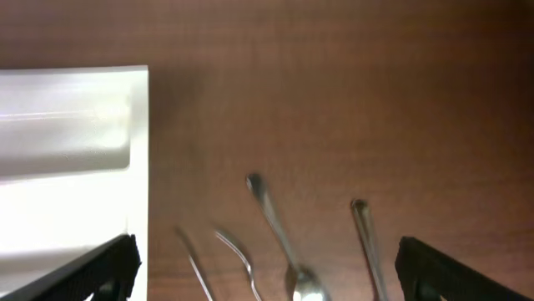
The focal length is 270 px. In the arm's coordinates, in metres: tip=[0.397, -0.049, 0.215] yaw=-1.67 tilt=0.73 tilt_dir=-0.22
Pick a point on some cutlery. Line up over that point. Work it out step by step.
Cutlery: at (282, 242)
Spot straight below the gripper: (243, 237)
Error right in the picture ~ 0.044 m
Error up in the picture ~ -0.006 m
Picture right, in the arm's axes = (cos(yaw), sin(yaw)) = (cos(-1.67), sin(-1.67)) = (-0.099, -0.995)
Picture up, in the arm's axes = (-sin(yaw), cos(yaw)) = (0.995, -0.099)
Move = error right * picture right + error up * picture up = 0.044 * (-0.099, -0.995) + (-0.006) * (0.995, -0.099) = (-0.010, -0.043) m
New position = tip + move = (0.397, -0.049) + (-0.010, -0.043) = (0.387, -0.092) m
Length of the move = sqrt((-0.010)**2 + (-0.043)**2) = 0.044 m
Already lined up (within 0.02 m)? 0.044 >= 0.02, so no
